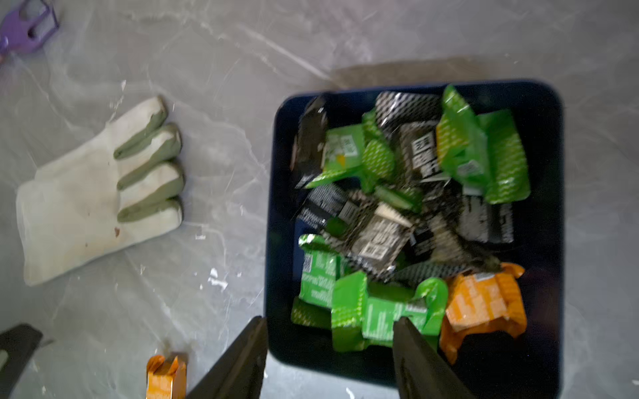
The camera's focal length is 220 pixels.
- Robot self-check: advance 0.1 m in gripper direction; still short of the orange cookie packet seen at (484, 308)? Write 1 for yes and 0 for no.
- 0
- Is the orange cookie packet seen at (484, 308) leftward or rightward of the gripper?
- Confirmed: right.
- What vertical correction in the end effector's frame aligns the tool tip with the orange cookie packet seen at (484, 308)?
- The gripper should go 0.056 m down.
